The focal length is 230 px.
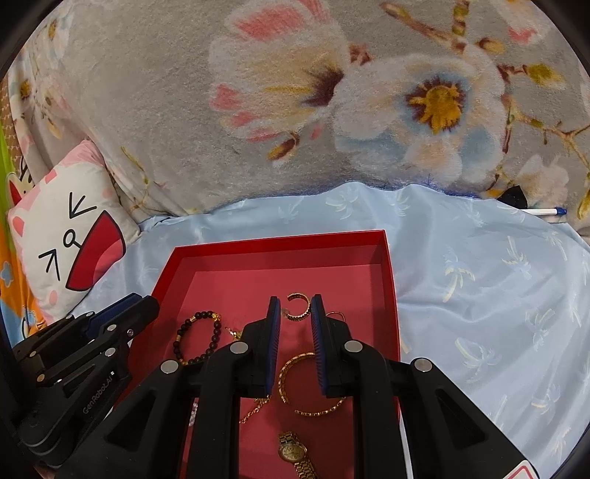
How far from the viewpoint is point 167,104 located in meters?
0.230

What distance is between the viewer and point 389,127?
21.6 centimetres

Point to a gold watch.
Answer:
(292, 453)

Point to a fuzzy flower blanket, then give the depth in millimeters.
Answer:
(295,111), 228 millimeters

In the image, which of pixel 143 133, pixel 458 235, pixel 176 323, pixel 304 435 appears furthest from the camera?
pixel 143 133

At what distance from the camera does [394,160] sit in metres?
0.253

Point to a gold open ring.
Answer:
[297, 306]

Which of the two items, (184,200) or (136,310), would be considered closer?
(136,310)

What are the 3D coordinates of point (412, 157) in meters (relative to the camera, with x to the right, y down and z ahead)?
(0.143, -0.111, 0.240)

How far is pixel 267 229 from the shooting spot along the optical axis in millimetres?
311

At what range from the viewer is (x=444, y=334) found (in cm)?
16.5

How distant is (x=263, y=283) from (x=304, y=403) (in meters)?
0.135

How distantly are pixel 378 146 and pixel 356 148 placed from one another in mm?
28

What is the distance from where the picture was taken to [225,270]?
0.274 m

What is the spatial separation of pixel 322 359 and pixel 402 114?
24.5 cm

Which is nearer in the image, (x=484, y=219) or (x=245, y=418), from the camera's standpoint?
(x=245, y=418)

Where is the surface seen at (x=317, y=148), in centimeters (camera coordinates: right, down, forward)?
(2.6, -12.5, 26.8)

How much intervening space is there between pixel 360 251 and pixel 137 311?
198 millimetres

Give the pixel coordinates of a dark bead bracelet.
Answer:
(182,343)

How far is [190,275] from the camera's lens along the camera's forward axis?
10.93 inches

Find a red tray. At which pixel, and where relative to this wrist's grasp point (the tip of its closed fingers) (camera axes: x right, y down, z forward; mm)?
(280, 241), offset (-17, -42, 95)

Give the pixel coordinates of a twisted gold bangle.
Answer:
[283,376]

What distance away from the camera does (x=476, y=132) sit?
17.7 cm
